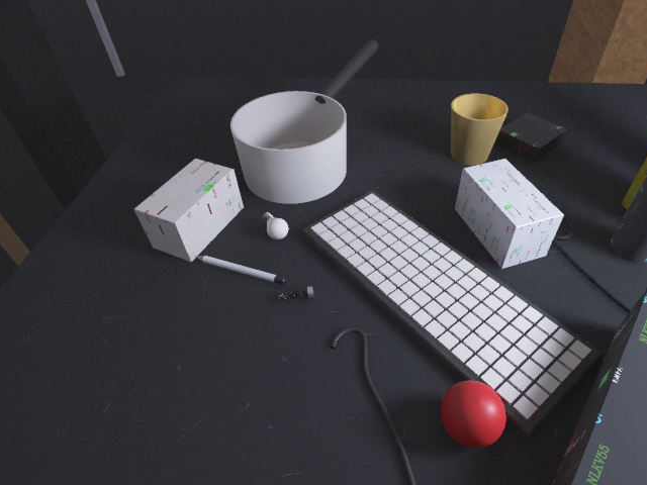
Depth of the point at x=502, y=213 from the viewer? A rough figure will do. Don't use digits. fifty-one centimetres
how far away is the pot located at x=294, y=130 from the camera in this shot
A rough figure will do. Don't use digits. seventy-five centimetres
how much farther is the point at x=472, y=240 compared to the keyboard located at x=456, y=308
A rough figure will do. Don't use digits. nine centimetres
